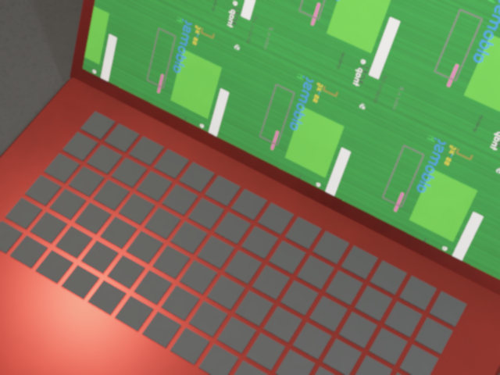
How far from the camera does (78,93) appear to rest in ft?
1.96

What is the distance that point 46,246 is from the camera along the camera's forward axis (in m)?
0.54

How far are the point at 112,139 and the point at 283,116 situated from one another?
11.4 centimetres

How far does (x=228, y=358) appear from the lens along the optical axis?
0.50 meters

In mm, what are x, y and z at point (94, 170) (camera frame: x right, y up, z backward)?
(-97, 11, -567)

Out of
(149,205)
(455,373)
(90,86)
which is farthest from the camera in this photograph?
(90,86)

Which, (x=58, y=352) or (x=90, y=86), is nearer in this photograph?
(x=58, y=352)

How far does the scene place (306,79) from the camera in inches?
20.68

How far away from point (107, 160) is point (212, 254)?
0.309ft

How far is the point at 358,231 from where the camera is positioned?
0.54 m

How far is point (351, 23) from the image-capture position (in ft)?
1.64

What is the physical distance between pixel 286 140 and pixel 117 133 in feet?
0.37

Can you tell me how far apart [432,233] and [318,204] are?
0.07 metres

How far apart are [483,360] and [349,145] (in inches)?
5.60

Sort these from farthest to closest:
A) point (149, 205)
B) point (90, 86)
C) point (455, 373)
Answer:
point (90, 86) > point (149, 205) > point (455, 373)

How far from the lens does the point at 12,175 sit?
56.5 cm

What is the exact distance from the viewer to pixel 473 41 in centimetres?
47.3

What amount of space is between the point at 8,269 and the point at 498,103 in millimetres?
293

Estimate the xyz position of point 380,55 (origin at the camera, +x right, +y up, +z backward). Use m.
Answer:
(0.072, 0.073, -0.499)

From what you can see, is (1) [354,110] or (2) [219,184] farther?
(2) [219,184]

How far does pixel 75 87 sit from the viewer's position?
0.60 m

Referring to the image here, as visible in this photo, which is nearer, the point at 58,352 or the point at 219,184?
the point at 58,352

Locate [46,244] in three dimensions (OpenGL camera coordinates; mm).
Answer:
(-121, -34, -540)
